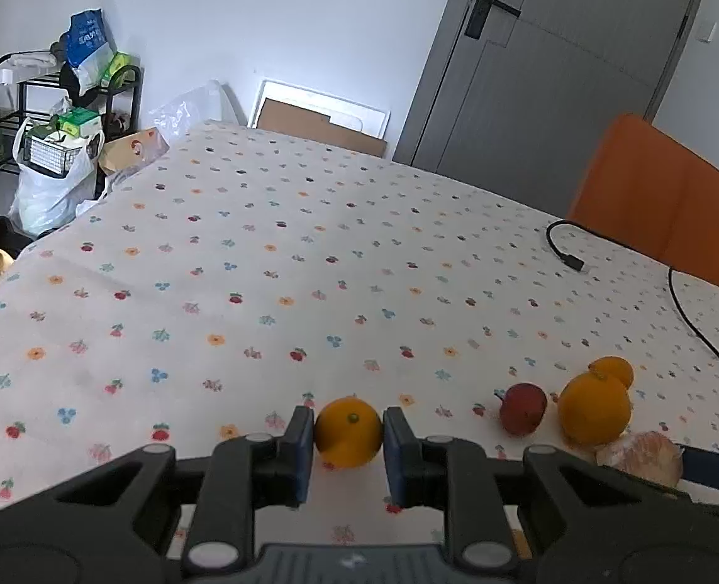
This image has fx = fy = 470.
**Point 384,356 further away than point 261,99?**
no

**Between point 384,356 and point 56,78, what's the distance?**
approx 6.0 feet

**What's the camera depth reading for point 192,345?**
0.6 feet from the camera.

